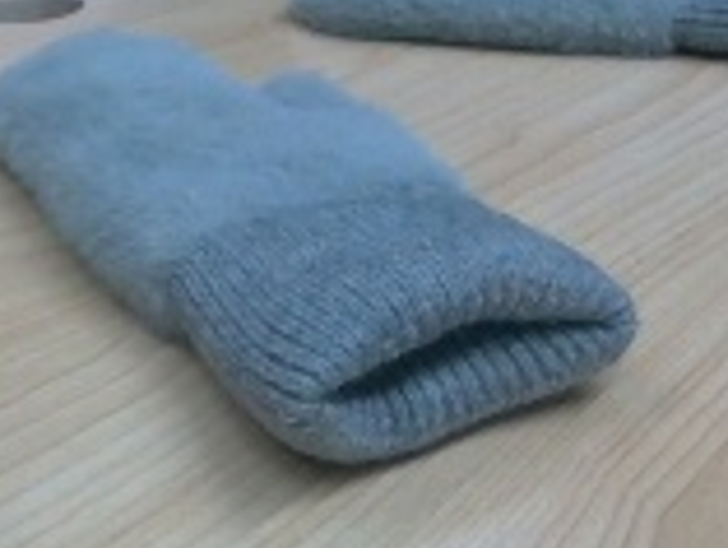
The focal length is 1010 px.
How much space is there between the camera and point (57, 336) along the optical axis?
0.236m

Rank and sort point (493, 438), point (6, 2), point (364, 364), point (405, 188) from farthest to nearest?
point (6, 2) > point (405, 188) > point (493, 438) > point (364, 364)

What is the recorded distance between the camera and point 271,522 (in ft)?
0.607

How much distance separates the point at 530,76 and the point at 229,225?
19.8cm

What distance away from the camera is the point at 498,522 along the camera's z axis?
0.608 ft

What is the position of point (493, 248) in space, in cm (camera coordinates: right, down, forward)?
(2.6, -0.5, 20.2)

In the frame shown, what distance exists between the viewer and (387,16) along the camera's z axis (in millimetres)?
414

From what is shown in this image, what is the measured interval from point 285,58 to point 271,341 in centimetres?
23.8

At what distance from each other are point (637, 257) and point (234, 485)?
12.9 cm

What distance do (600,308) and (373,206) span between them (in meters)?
0.052

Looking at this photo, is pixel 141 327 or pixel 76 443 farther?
pixel 141 327

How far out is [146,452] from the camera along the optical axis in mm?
201

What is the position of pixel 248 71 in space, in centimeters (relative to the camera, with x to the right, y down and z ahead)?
(-4.5, -7.9, 38.9)

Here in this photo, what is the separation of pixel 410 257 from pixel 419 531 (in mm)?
52

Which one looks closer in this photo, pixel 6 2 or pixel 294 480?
pixel 294 480

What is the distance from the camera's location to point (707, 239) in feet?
0.903

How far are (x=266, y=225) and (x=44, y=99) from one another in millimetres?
108

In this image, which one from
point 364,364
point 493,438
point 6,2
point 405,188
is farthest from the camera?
point 6,2

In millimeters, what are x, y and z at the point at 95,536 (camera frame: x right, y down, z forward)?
(-48, 47, 182)

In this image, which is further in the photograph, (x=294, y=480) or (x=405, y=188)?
(x=405, y=188)

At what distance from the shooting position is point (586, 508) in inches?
7.42

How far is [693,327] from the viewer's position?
0.784 feet

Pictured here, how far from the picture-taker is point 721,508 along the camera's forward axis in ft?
0.619
